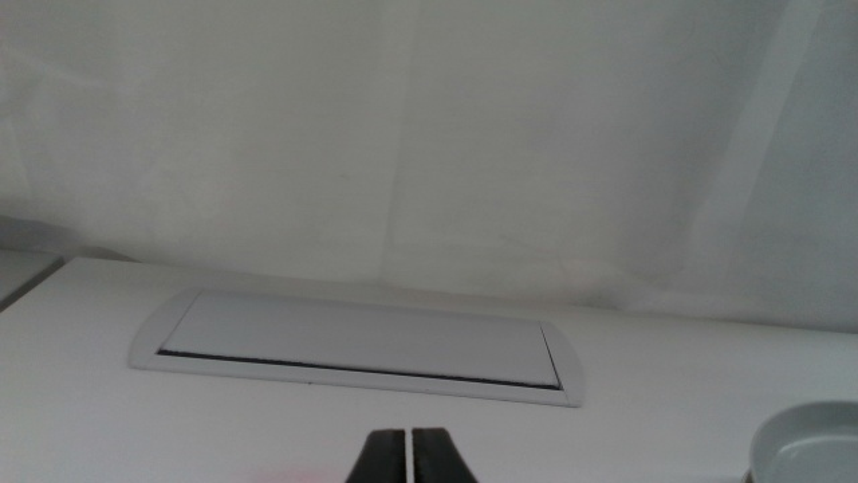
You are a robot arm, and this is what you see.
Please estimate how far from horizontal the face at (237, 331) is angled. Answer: 1 deg
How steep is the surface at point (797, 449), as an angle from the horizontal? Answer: 12 deg
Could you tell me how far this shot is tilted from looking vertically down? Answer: 67 deg
